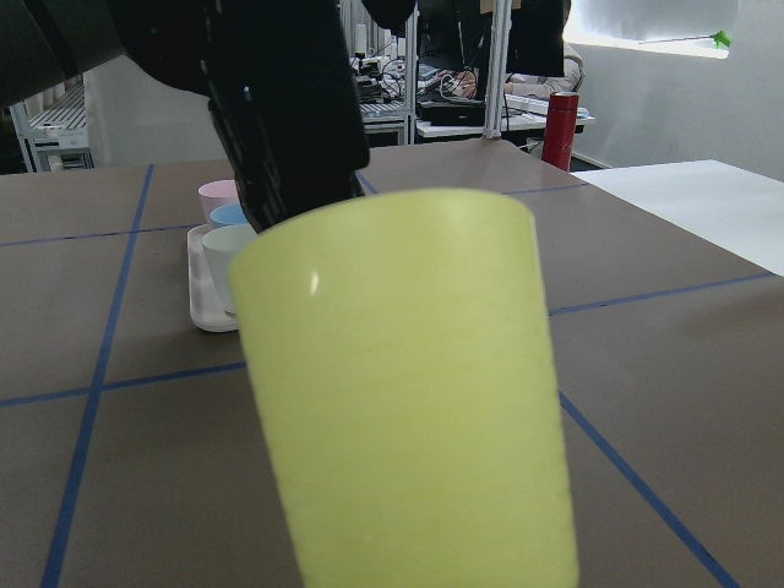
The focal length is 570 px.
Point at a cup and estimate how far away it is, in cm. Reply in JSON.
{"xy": [393, 311], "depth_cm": 11.9}
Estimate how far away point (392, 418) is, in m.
0.119
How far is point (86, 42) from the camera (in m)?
0.323
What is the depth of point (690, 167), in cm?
153.3
